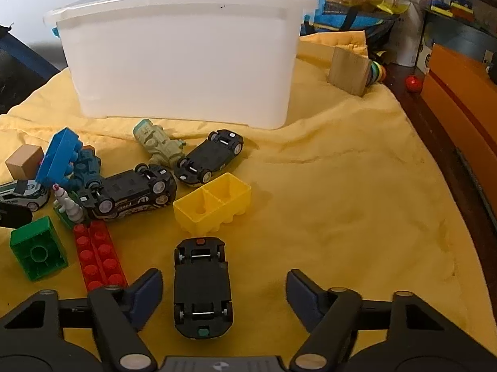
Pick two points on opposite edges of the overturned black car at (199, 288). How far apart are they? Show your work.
True size: about 3.1 cm
Edges: (173, 289), (230, 287)
Size in pixels = sqrt((230 - 173)^2 + (289 - 287)^2) = 57 px
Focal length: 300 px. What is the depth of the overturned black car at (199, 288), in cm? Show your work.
Depth = focal length * true size / size in pixels = 300 * 3.1 / 57 = 16.3 cm
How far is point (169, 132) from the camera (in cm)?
29.3
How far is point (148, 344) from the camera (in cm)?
14.6
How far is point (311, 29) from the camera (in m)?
0.488
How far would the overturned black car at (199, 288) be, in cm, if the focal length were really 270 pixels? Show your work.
Depth = focal length * true size / size in pixels = 270 * 3.1 / 57 = 14.7 cm
